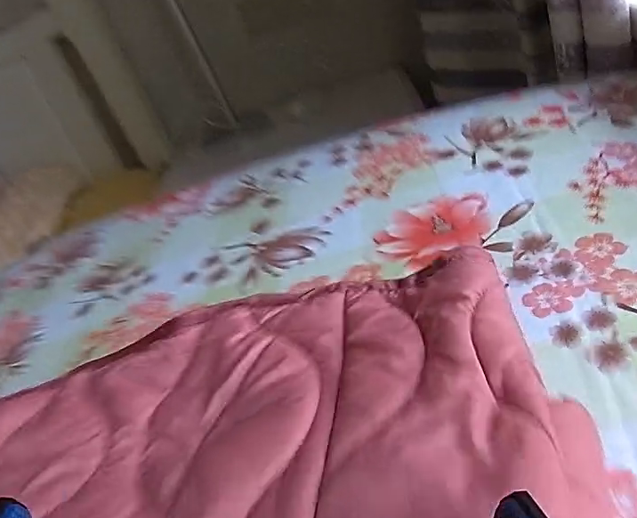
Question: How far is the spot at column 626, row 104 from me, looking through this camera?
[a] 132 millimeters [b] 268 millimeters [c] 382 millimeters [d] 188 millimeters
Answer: [c]

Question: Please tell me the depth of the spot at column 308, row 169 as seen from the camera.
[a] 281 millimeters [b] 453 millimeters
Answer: [b]

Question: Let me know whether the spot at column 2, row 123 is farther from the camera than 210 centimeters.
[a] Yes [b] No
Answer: [b]

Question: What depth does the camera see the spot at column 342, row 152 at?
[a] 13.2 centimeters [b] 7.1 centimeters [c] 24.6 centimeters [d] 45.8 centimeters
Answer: [d]

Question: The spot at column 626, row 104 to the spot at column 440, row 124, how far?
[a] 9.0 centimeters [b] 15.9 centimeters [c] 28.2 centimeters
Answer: [b]

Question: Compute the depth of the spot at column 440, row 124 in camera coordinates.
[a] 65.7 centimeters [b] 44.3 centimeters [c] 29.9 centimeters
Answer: [b]

